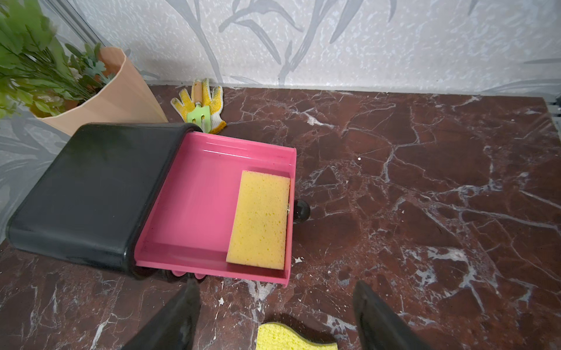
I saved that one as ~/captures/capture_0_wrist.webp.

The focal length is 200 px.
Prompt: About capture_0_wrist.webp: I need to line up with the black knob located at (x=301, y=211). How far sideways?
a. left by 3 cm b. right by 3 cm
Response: b

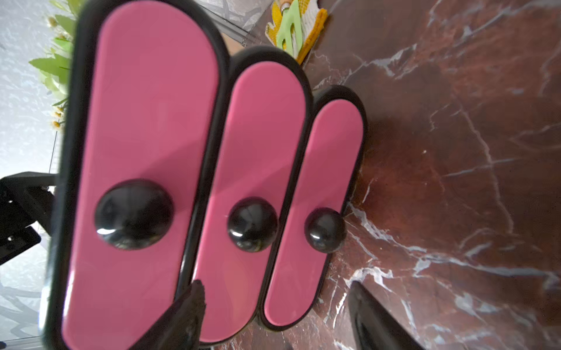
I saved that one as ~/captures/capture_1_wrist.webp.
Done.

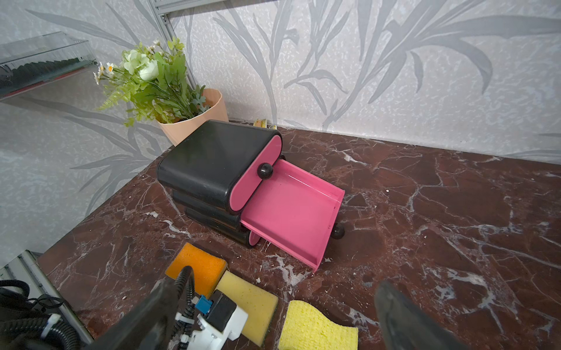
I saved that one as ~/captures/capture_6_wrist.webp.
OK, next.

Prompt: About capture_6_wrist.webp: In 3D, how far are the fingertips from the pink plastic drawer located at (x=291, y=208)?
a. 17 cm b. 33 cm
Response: b

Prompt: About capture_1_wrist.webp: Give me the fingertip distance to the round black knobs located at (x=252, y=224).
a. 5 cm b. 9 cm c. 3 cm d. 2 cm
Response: c

